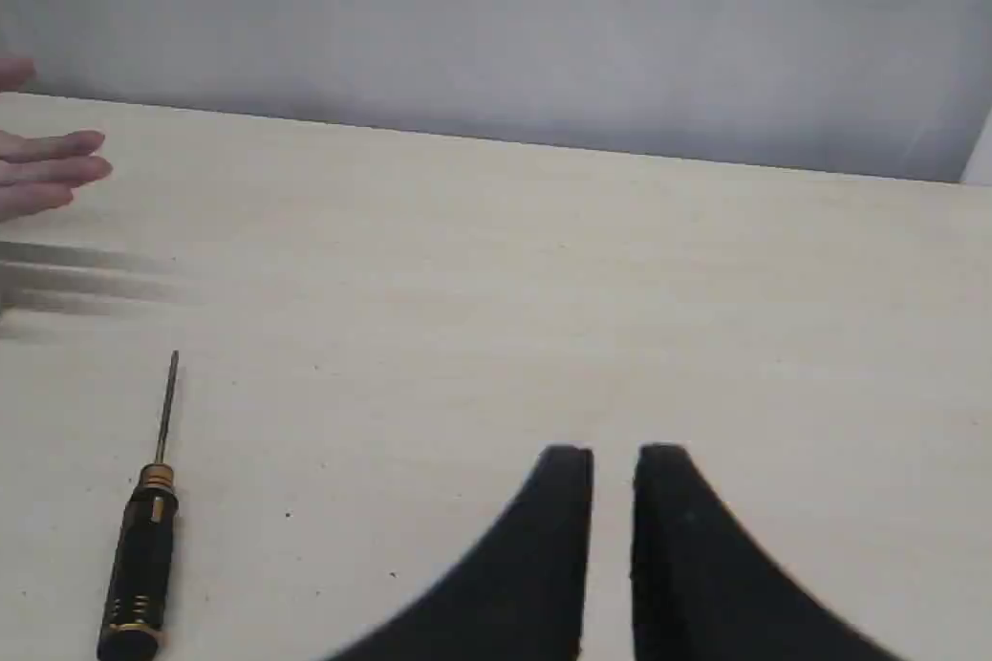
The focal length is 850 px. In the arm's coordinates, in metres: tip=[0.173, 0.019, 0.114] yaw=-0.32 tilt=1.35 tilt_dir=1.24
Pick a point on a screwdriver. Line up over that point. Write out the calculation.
Screwdriver: at (129, 635)
Spot straight below the gripper: below the image
Gap right in the image ≈ -0.136 m
Gap up in the image ≈ 0.080 m
Image right, in the arm's axes = (cos(yaw), sin(yaw)) = (cos(-0.32), sin(-0.32)) = (0.949, -0.315)
Image up, in the arm's axes = (-sin(yaw), cos(yaw)) = (0.315, 0.949)
Move = gap right × image right + gap up × image up = -0.136 × (0.949, -0.315) + 0.080 × (0.315, 0.949) = (-0.104, 0.119) m
Target = tip + move = (0.173, 0.019) + (-0.104, 0.119) = (0.069, 0.138) m
Distance to move = √((-0.104)² + 0.119²) = 0.158 m
Lined up to begin with (within 0.02 m)? 0.158 ≥ 0.02, so no
